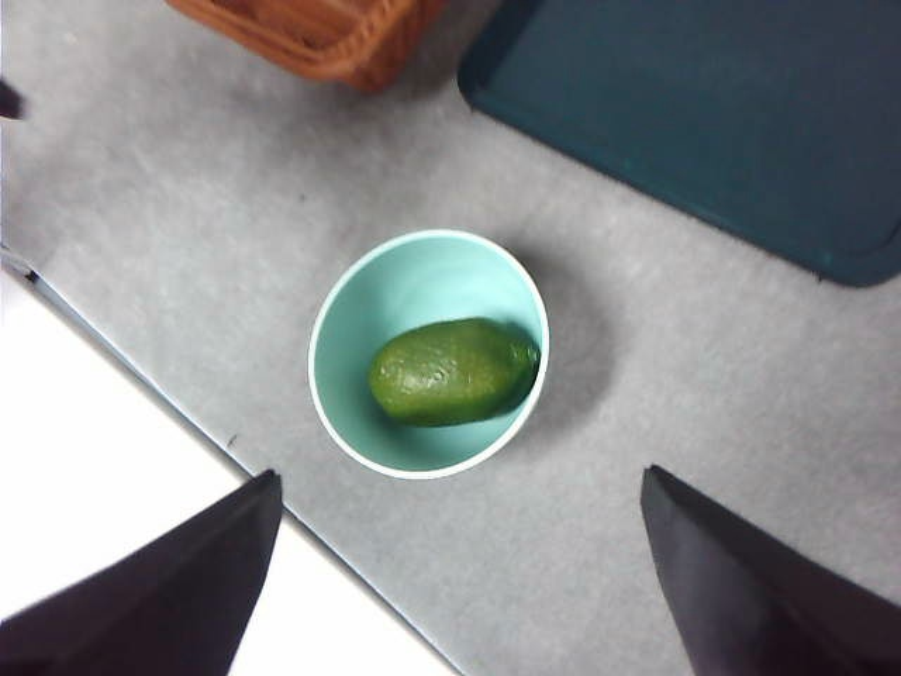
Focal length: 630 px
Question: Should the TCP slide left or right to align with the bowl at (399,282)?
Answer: left

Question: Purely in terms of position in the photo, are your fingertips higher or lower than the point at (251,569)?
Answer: higher

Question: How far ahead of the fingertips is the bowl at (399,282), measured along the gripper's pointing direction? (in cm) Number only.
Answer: 22.1

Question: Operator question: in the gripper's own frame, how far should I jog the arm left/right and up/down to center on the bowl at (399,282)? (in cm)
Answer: 3.4 left, then 2.3 down

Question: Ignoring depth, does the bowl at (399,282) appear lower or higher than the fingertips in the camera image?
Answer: higher

